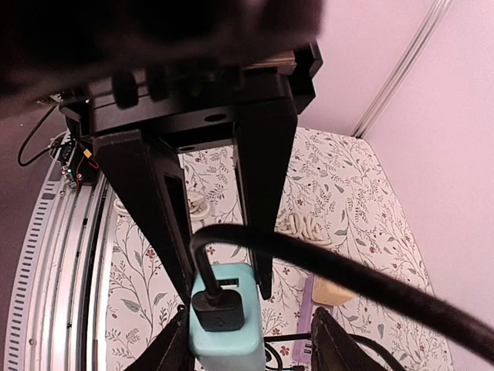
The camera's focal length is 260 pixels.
Input: How much should the hand move up or down, in its own frame, to line up with the black plug at (220, 313)?
[A] down 2.2 cm
[B] up 2.2 cm
Output: B
Input: Tell me the sideways distance I'd have to cover to line up with the black plug at (220, 313).
Output: left 1.0 cm
Input: depth of the black plug at (220, 313)
[A] 14.8 cm
[B] 7.2 cm
Output: B
